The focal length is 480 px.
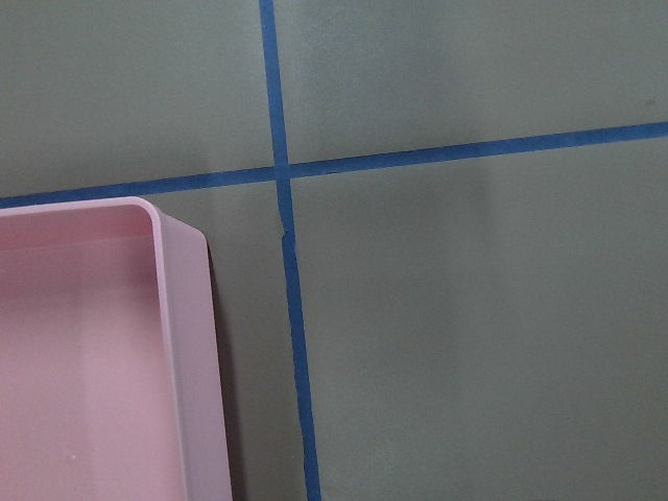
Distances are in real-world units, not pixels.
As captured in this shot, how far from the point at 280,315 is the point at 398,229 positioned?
0.345 feet

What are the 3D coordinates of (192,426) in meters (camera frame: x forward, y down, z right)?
(0.267, 0.098, -0.079)

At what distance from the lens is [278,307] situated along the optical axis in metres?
0.348

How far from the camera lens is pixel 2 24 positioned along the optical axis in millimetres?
360

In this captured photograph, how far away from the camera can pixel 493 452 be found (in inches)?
13.38

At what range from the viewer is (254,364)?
1.142 feet

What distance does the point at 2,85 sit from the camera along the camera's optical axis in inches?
14.15

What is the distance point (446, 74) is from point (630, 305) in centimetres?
20.8

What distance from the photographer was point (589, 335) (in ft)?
1.110

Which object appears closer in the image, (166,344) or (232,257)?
(166,344)

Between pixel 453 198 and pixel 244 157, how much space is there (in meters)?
0.153

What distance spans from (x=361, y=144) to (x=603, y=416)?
0.257 metres

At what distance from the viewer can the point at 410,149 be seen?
34.6cm

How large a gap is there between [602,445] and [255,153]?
1.053ft

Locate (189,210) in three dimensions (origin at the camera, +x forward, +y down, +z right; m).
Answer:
(0.352, -0.028, -0.106)

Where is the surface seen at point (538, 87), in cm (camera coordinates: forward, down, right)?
(34.2, -11.5, 14.4)

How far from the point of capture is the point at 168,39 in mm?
354

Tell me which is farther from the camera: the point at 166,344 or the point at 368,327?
the point at 368,327

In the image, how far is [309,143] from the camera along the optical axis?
34.9 cm

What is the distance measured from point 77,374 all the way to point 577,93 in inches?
16.21

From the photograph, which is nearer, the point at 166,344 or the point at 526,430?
the point at 166,344
